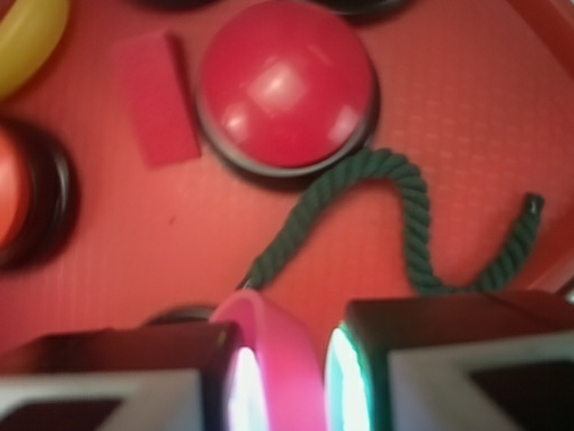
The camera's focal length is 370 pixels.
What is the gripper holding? A pink object
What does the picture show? A gripper is over a red surface with a dark green rope, a shiny red dome, a flat red piece and other small objects.
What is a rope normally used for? Tying or pulling things
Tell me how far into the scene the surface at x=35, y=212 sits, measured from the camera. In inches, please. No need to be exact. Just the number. 7
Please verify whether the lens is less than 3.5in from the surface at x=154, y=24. no
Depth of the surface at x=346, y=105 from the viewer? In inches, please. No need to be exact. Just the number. 6
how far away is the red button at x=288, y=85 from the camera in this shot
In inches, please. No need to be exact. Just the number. 6
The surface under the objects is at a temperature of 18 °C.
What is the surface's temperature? 18 °C
